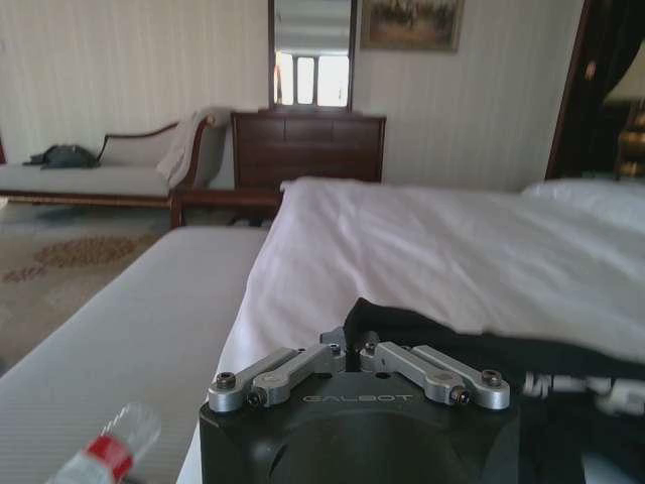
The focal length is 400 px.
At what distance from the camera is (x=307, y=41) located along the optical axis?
3159 millimetres

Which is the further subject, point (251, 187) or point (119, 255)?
point (251, 187)

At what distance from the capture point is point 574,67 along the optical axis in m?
3.148

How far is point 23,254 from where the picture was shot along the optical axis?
240.8 cm

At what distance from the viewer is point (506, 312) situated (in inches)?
24.76

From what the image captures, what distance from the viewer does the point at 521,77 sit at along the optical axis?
3296 millimetres

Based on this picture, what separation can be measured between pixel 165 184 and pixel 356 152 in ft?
4.708

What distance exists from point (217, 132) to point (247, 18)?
102.5cm

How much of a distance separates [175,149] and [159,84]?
763 mm

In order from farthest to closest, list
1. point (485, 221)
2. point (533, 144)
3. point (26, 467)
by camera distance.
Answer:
1. point (533, 144)
2. point (485, 221)
3. point (26, 467)

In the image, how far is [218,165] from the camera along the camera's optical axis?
3.140 meters

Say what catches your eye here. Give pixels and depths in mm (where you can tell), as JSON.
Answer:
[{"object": "black fabric", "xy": [474, 343]}, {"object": "red label", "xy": [105, 454], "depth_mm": 482}]

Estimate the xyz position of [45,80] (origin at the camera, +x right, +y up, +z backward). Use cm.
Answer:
(-230.1, 138.8, -326.0)

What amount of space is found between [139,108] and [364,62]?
1929mm

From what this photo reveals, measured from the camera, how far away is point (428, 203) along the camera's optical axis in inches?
52.82

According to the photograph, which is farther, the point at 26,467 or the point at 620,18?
the point at 620,18

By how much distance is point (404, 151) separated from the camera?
11.430ft

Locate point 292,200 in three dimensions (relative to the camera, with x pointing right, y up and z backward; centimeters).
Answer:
(-10.7, 16.5, -138.0)
